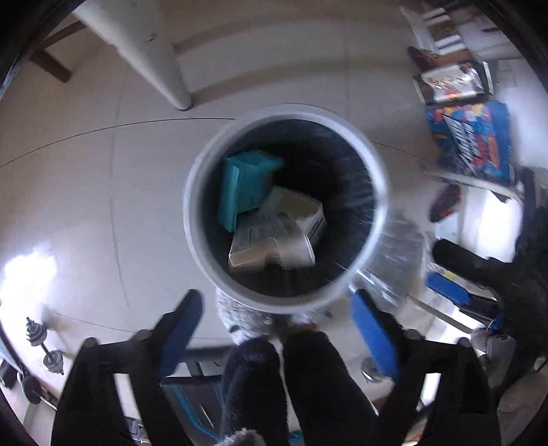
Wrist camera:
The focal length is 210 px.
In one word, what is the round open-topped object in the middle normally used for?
Storage

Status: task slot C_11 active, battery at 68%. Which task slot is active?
The active task slot is C_11.

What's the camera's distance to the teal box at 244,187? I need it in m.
It's 0.248m away.

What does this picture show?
A wrist camera looks down past dark gripper fingers at a round, pale-rimmed bin on a light floor, with a teal box and some whitish items inside it.

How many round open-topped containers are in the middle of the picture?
There is one.

